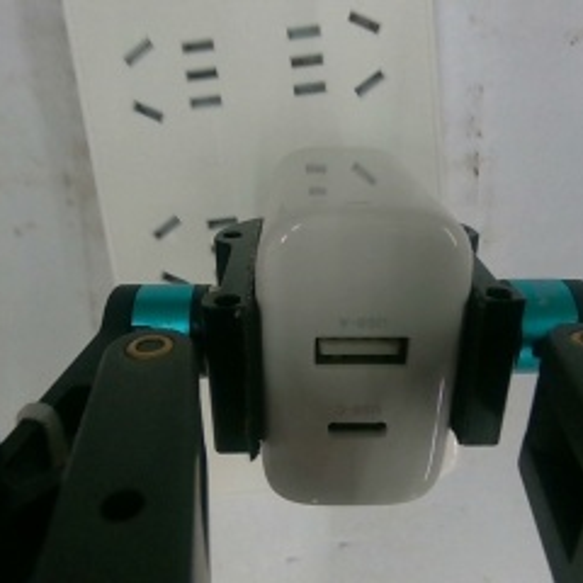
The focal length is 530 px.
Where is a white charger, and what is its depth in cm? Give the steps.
Pixel: (358, 329)
Edges: (263, 326), (460, 326)
Size in pixels = 460 − 263 = 197 px
Physical size ≈ 3.2 cm
Distance = focal length × physical size / size in pixels = 530 × 3.2 / 197 = 8.6 cm
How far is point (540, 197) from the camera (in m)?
0.156
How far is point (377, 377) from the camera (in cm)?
9.0
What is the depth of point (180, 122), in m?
0.128
